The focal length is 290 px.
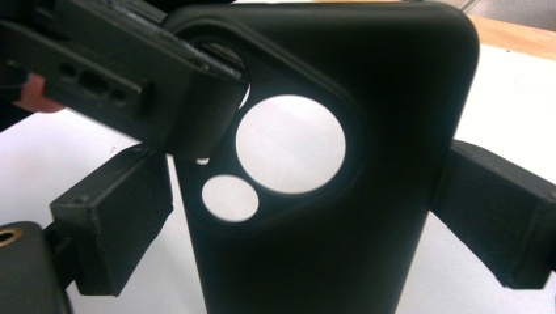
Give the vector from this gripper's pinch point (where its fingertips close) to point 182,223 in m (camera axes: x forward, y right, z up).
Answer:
(0.122, -0.087, -0.048)

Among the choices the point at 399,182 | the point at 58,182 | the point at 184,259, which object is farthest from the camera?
the point at 58,182

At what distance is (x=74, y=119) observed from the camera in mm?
340

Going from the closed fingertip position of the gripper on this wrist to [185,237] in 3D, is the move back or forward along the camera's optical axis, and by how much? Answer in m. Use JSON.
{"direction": "forward", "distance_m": 0.114}

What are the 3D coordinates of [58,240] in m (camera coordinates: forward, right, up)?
(0.061, -0.047, -0.018)

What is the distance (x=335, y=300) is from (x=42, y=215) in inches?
11.19

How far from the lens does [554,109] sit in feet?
0.832

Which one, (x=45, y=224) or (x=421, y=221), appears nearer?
(x=421, y=221)

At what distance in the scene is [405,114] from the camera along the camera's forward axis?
74mm

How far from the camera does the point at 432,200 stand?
8.7cm

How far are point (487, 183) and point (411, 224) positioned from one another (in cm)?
2.5

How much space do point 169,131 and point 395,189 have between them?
64mm

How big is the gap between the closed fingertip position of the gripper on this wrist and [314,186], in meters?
0.131

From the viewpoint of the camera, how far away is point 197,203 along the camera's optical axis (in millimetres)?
87

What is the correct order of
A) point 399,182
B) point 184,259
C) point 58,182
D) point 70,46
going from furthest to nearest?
point 58,182 → point 184,259 → point 399,182 → point 70,46

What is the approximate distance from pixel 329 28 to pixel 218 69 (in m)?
0.028

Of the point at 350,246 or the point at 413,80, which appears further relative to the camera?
the point at 350,246

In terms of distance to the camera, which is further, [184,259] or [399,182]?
[184,259]

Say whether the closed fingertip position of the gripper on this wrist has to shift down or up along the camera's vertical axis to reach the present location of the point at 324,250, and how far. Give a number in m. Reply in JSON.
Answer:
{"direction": "down", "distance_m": 0.024}

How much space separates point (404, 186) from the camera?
0.083m

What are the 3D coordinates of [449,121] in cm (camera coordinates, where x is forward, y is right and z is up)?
(7.5, 4.5, 0.9)

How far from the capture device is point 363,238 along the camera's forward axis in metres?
0.090

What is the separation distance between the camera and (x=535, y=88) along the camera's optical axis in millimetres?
273

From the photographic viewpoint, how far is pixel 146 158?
7.8 centimetres

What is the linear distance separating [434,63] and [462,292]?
0.170 m

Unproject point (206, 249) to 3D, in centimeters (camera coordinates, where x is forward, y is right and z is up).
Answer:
(9.4, -2.3, -3.1)
